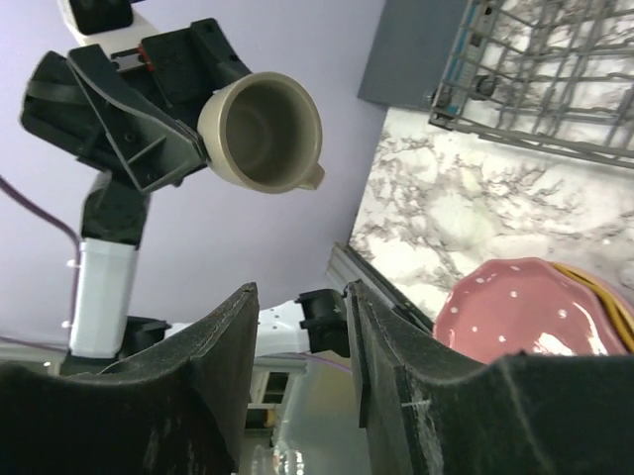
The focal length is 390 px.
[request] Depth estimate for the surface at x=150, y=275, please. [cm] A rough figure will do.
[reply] About 78 cm.
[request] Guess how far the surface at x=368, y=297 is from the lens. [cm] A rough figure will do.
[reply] Roughly 12 cm from the viewpoint.
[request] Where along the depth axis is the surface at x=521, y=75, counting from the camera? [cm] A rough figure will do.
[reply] Roughly 45 cm.
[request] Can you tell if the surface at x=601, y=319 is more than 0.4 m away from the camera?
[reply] nope
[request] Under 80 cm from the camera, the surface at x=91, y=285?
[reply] yep
